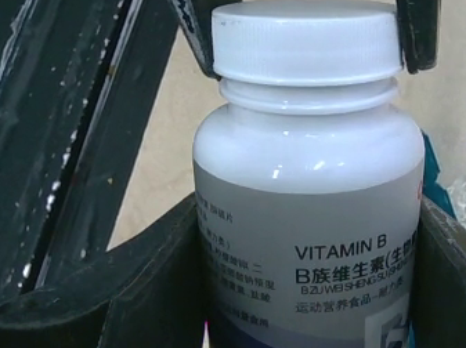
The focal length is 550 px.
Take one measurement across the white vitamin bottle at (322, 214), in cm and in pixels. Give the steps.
Real size ~ 4.5 cm
Endpoints: (199, 214), (418, 214)
Size in pixels = 418 - 199 = 219 px
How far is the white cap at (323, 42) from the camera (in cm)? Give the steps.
Real size ~ 3.5 cm
Endpoints: (213, 42), (398, 42)
Size in pixels = 398 - 213 = 185 px
Distance from the camera = focal length * real size / size in pixels = 550 * 3.5 / 185 = 10.4 cm
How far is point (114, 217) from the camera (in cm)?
31.2
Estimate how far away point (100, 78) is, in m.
0.332
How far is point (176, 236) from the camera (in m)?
0.108
